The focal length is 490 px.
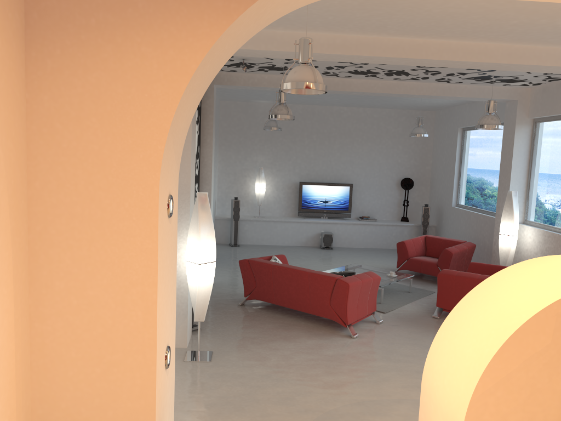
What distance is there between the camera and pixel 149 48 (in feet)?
6.03

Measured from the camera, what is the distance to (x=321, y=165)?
12.4 meters

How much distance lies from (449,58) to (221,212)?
8.08 metres

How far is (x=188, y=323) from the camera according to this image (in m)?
5.50

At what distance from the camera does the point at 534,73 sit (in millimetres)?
6848

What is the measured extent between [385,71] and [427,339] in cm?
385

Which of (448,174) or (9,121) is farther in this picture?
(448,174)

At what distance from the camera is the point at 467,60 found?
5.29 m

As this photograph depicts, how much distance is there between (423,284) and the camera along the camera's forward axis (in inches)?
346

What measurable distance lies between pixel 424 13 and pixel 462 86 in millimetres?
4193

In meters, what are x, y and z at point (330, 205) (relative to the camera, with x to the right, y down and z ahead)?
(1.26, -0.12, 12.33)

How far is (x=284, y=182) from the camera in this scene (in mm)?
12448

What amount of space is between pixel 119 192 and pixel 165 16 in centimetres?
69

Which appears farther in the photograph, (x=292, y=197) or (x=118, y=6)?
(x=292, y=197)

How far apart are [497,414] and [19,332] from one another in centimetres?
199

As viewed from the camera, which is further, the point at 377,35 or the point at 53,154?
the point at 377,35

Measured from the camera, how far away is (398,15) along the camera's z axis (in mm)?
4408

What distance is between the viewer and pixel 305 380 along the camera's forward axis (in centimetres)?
481

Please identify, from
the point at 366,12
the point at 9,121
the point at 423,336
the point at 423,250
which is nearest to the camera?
the point at 9,121

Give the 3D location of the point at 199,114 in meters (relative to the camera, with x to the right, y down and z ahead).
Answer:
(-1.28, -1.50, 7.64)

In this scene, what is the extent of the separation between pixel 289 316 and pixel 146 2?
543cm

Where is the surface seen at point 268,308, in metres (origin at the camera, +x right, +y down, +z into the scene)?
(-0.18, 1.42, 7.00)

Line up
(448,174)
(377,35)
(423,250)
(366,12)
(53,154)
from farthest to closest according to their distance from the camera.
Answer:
(448,174)
(423,250)
(377,35)
(366,12)
(53,154)
